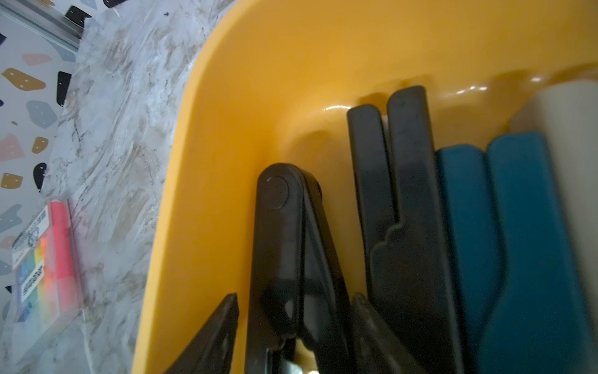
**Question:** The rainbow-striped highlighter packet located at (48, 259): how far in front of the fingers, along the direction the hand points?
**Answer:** About 0.102 metres.

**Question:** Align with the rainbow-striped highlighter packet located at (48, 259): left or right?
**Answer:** Pretty sure it's left.

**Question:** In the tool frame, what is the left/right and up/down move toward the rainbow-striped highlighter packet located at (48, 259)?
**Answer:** Move the gripper 0.264 metres left and 0.077 metres down.

